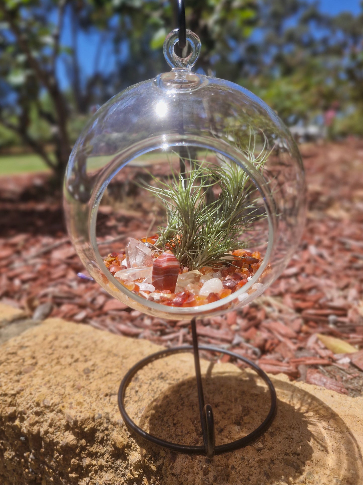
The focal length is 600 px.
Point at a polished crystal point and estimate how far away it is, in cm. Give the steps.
Pixel: (135, 274)
Edges: (113, 275), (151, 273)
Span in pixels = √((151 − 113)² + (275 − 273)²) = 38 px
Physical span ≈ 1.9 cm
Distance = focal length × physical span ÷ span in pixels = 600 × 1.9 ÷ 38 = 30.0 cm
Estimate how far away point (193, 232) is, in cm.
32.3
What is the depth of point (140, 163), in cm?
35.7
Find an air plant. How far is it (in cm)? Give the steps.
Pixel: (205, 215)
Edges: (175, 256), (264, 138)
Span in pixels = √((264 − 175)² + (256 − 138)²) = 148 px
Physical span ≈ 8.1 cm
Distance = focal length × physical span ÷ span in pixels = 600 × 8.1 ÷ 148 = 32.8 cm
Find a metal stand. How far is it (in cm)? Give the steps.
Pixel: (203, 407)
Edges: (121, 382), (269, 423)
Span in pixels = √((269 − 121)² + (423 − 382)²) = 154 px
Physical span ≈ 7.9 cm
Distance = focal length × physical span ÷ span in pixels = 600 × 7.9 ÷ 154 = 30.8 cm
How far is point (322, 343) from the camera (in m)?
0.407
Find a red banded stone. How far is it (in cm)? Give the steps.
Pixel: (165, 271)
Edges: (163, 289), (167, 251)
Span in pixels = √((167 − 163)² + (289 − 251)²) = 38 px
Physical span ≈ 1.9 cm
Distance = focal length × physical span ÷ span in pixels = 600 × 1.9 ÷ 38 = 30.0 cm
